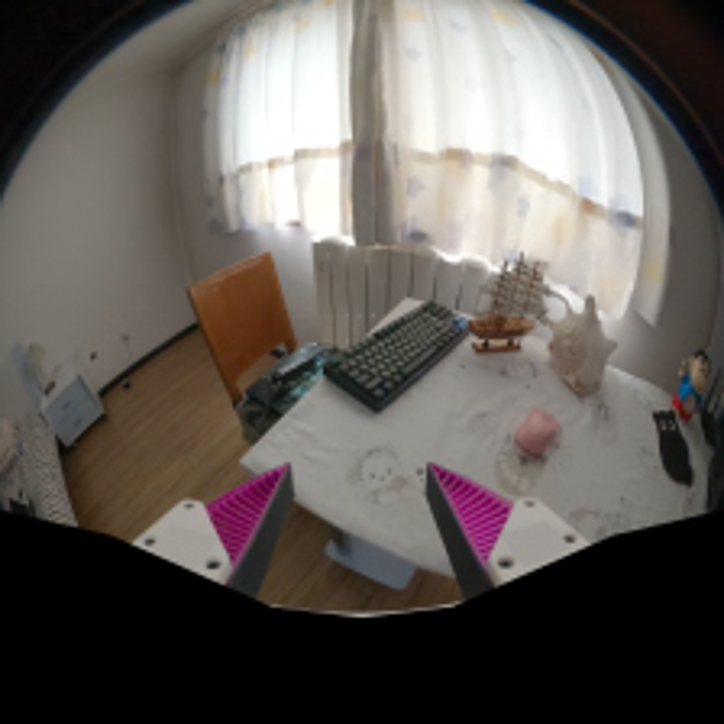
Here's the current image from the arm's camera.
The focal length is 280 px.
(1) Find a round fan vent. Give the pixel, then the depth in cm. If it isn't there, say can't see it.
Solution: can't see it
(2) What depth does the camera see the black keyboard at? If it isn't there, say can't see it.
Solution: 53.9 cm
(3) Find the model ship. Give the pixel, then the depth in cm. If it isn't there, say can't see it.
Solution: (505, 308), 53.6 cm
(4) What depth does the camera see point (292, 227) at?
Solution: 117.2 cm
